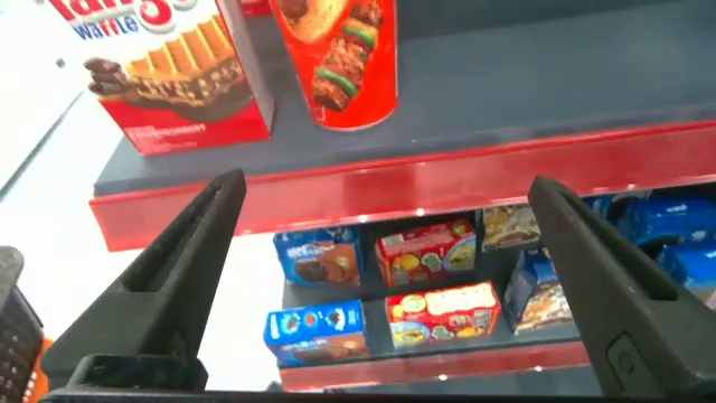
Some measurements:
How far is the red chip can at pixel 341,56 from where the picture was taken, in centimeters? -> 19.4 cm, roughly.
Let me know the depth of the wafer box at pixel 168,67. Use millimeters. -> It's roughly 193 mm from the lens.
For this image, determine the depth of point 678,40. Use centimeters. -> Depth: 25.9 cm.
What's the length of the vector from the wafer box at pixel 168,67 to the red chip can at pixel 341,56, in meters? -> About 0.092 m apart.
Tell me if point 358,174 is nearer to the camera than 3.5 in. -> no
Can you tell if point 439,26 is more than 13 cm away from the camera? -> yes
